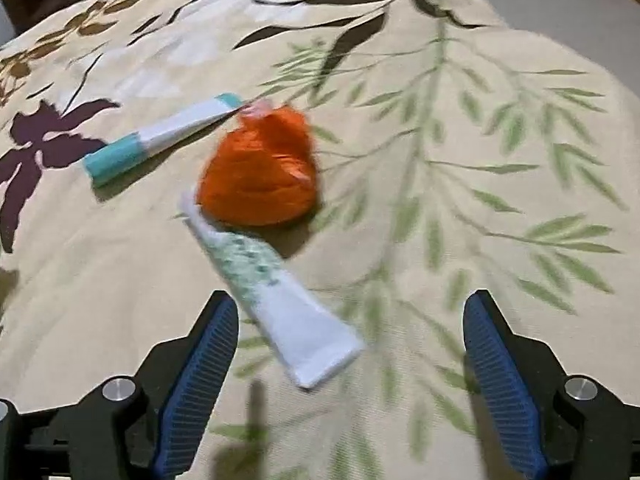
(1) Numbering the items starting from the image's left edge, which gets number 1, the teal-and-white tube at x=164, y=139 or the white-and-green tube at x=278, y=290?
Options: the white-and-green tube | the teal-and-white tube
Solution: the teal-and-white tube
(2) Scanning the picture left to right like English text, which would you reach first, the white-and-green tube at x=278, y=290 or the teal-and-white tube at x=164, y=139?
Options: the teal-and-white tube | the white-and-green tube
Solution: the teal-and-white tube
